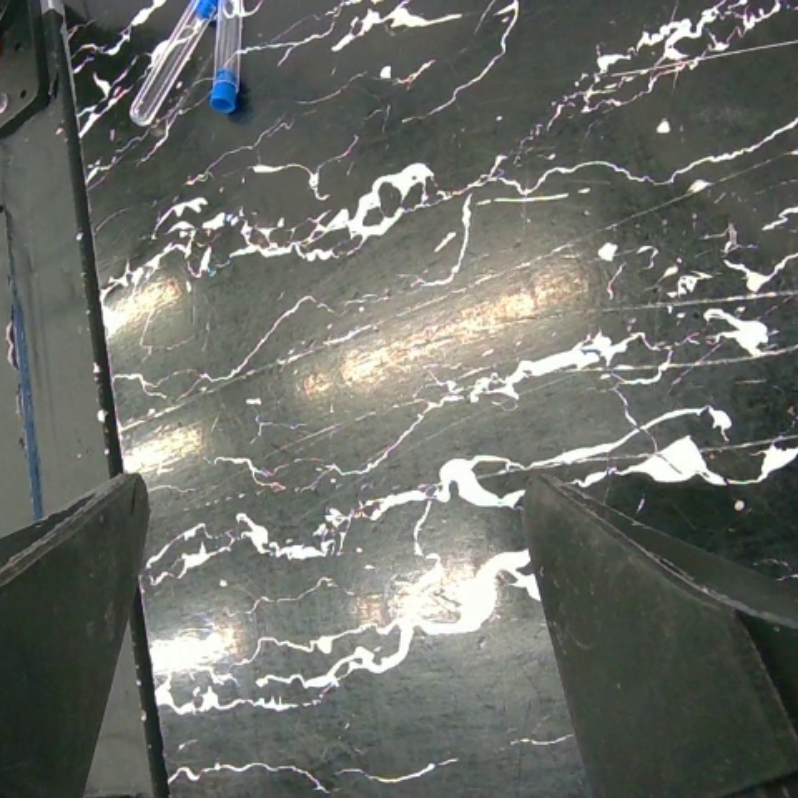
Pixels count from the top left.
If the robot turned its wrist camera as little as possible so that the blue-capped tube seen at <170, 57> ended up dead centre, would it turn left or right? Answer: Left.
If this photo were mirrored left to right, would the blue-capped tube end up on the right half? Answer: Yes.
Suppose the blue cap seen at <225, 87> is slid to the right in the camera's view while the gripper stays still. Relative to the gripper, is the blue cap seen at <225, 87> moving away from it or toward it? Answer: Toward it.
